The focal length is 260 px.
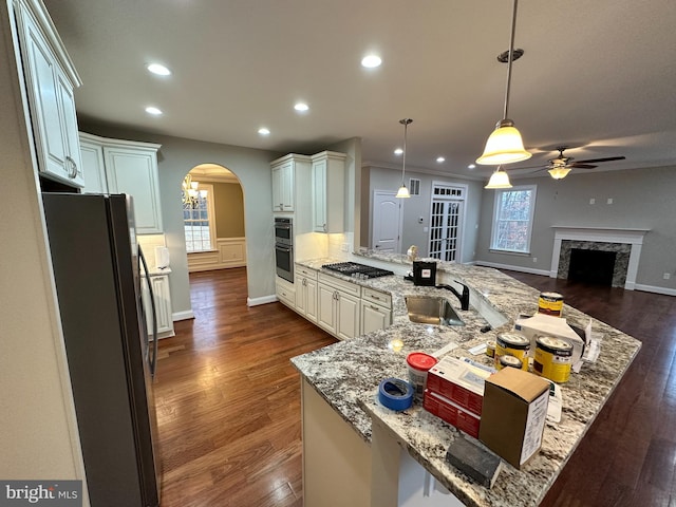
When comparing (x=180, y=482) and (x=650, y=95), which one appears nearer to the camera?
(x=180, y=482)

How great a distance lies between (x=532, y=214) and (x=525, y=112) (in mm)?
5454

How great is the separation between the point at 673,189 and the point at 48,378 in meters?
9.08

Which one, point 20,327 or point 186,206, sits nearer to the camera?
point 20,327

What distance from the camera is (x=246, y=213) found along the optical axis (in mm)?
4324

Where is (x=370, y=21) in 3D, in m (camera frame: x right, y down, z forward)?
(0.17, -1.25, 1.43)

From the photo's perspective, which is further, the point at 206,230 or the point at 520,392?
the point at 206,230

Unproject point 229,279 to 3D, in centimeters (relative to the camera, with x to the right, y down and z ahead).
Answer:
(-261, 62, 636)

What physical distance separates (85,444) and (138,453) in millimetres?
236

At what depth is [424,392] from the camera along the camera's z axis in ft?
2.61

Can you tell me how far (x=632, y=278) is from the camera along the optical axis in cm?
573

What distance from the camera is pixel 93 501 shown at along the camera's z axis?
50.8 inches

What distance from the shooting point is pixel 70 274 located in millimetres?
1156

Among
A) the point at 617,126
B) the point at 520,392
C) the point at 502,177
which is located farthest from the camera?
the point at 617,126

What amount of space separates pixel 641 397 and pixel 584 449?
1.14 m

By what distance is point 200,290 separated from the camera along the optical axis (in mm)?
5441

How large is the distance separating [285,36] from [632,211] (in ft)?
25.9

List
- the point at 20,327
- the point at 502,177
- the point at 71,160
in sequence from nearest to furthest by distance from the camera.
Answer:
the point at 20,327
the point at 71,160
the point at 502,177

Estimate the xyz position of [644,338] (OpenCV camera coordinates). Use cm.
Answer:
(410, 114, 353)

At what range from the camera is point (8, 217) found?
36.1 inches

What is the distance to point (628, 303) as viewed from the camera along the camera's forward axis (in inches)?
192

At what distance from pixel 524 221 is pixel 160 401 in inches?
341

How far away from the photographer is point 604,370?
3.22ft
